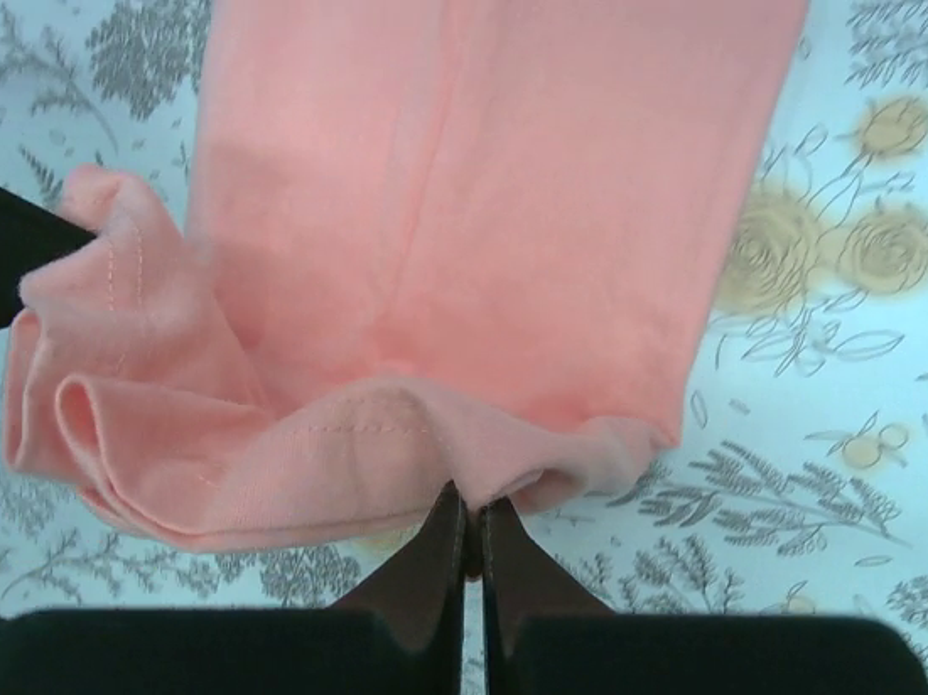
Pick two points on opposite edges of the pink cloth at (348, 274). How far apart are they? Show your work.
Actual span ≈ 20.7 cm
Edges: (32, 274), (717, 274)
Span in the image = 717 − 32 = 685 px
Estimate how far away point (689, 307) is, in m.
0.233
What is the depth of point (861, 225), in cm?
21.8
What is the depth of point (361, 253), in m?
0.262
